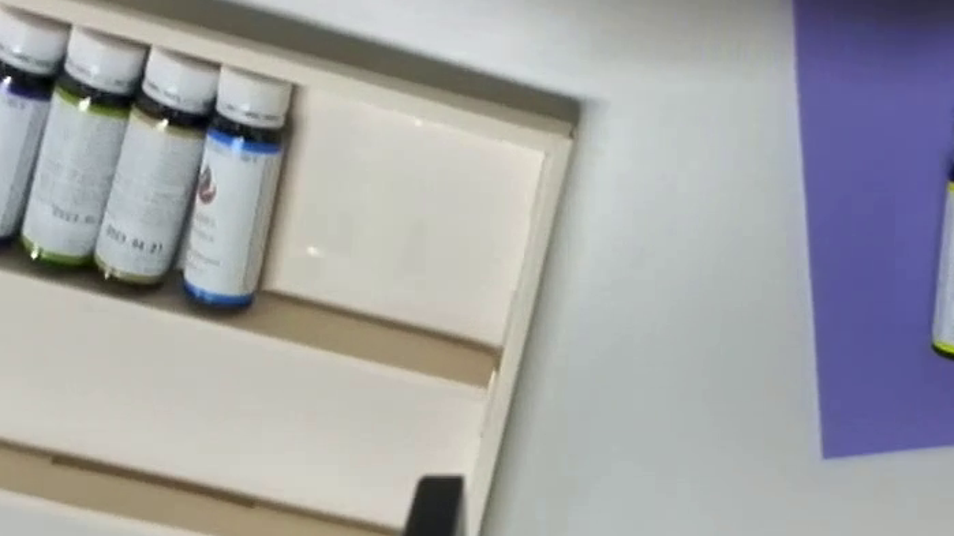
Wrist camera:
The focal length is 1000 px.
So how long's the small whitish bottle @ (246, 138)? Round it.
8 cm
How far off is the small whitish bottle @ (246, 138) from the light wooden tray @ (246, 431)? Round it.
12 cm
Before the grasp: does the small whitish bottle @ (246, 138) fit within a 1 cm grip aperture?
no
